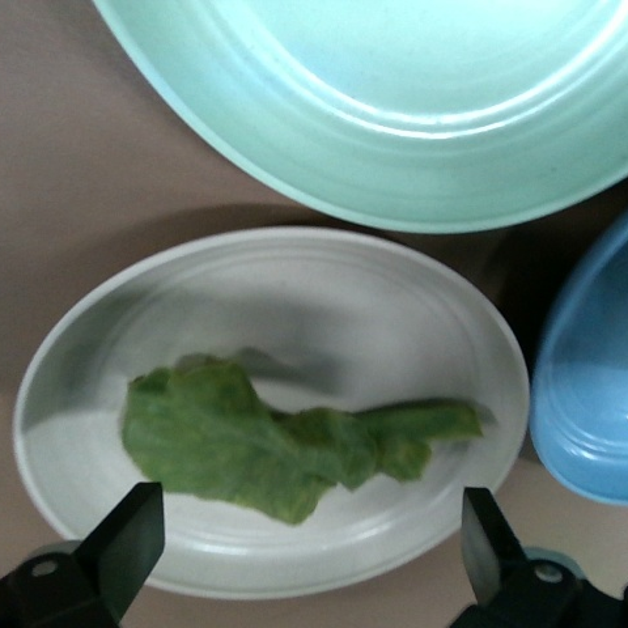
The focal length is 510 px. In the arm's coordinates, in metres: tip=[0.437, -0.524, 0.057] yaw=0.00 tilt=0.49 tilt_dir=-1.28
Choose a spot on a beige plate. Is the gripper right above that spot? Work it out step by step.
Beige plate: at (81, 380)
Going straight down, the gripper lands at: (298, 395)
Gap right in the picture: about -0.077 m
Gap up in the picture: about 0.026 m
Picture right, in the arm's axes = (cos(yaw), sin(yaw)) = (cos(0.00), sin(0.00)) = (1.000, 0.000)
Picture up, in the arm's axes = (-sin(yaw), cos(yaw)) = (0.000, 1.000)
Move = gap right * picture right + gap up * picture up = -0.077 * (1.000, 0.000) + 0.026 * (0.000, 1.000) = (-0.077, 0.026) m
New position = tip + move = (0.437, -0.524) + (-0.077, 0.026) = (0.360, -0.498) m
Distance to move = sqrt((-0.077)^2 + 0.026^2) = 0.081 m
Lined up (within 0.02 m)? 0.081 >= 0.02, so no
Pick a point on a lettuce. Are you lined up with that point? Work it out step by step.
Lettuce: at (264, 446)
Going straight down, the gripper lands at: (298, 395)
Gap right in the picture: about -0.015 m
Gap up in the picture: about -0.010 m
Picture right, in the arm's axes = (cos(yaw), sin(yaw)) = (cos(0.00), sin(0.00)) = (1.000, 0.000)
Picture up, in the arm's axes = (-sin(yaw), cos(yaw)) = (0.000, 1.000)
Move = gap right * picture right + gap up * picture up = -0.015 * (1.000, 0.000) + (-0.010) * (0.000, 1.000) = (-0.015, -0.010) m
New position = tip + move = (0.437, -0.524) + (-0.015, -0.010) = (0.422, -0.534) m
Distance to move = sqrt((-0.015)^2 + (-0.010)^2) = 0.018 m
Lined up (within 0.02 m)? 0.018 < 0.02, so yes
